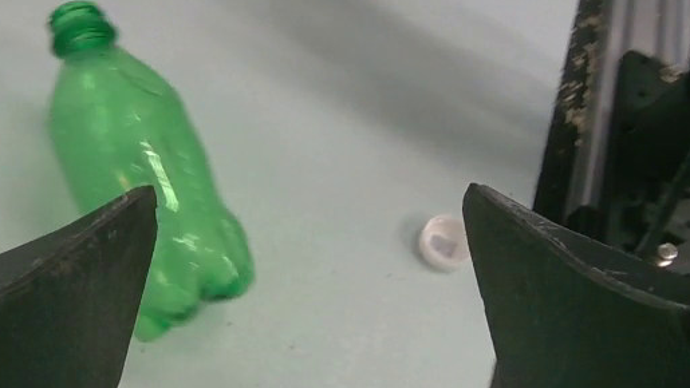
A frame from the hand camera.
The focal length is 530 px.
To bring the small white cap at (444, 250) toward the translucent green plastic bottle at (122, 134), should the gripper drag it rightward in the image? No.
Which would be the incorrect pick if the instruction was 'take the one on the left in this view', the small white cap at (444, 250) or the translucent green plastic bottle at (122, 134)? The small white cap.
